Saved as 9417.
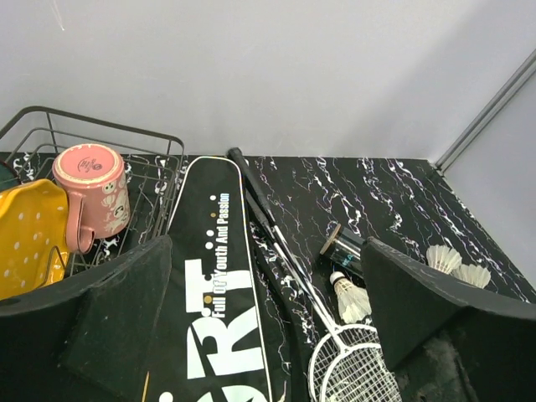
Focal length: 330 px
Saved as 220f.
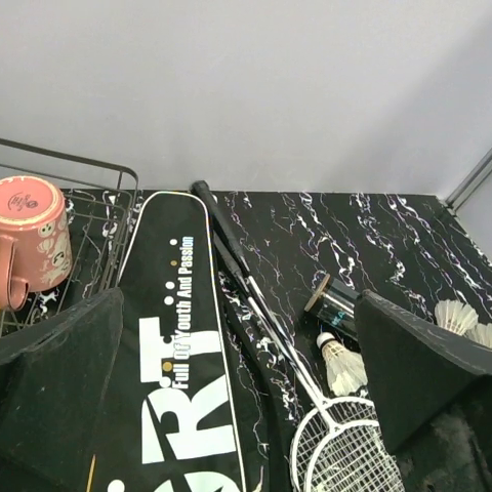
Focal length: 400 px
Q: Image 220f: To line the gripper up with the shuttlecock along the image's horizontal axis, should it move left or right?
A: right
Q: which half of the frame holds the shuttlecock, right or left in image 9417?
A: right
